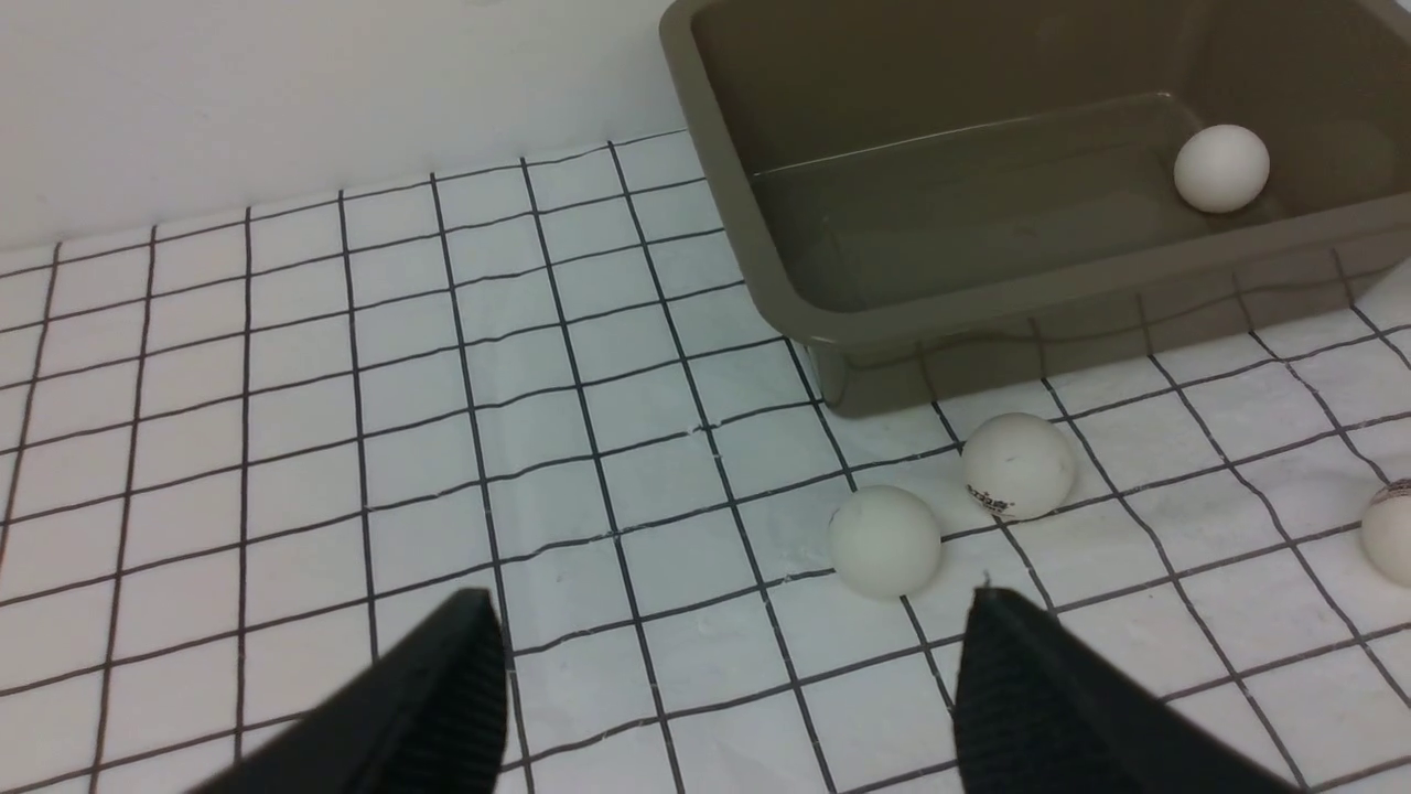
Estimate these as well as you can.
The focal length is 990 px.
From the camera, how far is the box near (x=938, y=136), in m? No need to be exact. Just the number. 0.53
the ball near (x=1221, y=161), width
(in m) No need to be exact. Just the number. 0.04
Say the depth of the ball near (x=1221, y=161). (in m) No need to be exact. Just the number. 0.46
